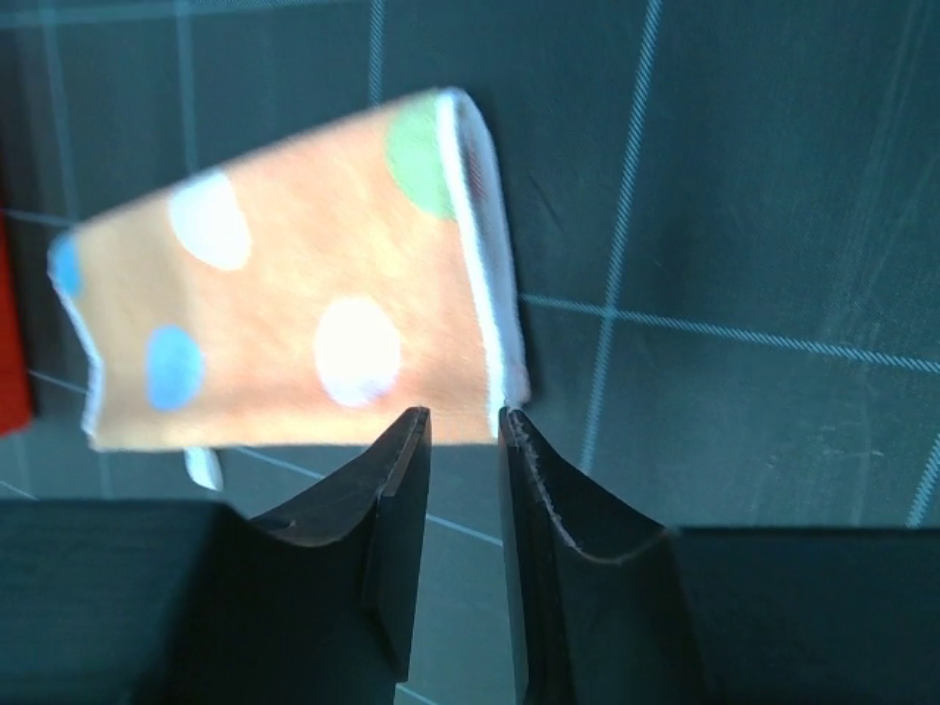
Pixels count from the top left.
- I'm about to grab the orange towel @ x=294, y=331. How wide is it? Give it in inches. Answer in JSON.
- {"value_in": 4.9}
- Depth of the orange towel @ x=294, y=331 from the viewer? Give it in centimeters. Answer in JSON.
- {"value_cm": 25.2}
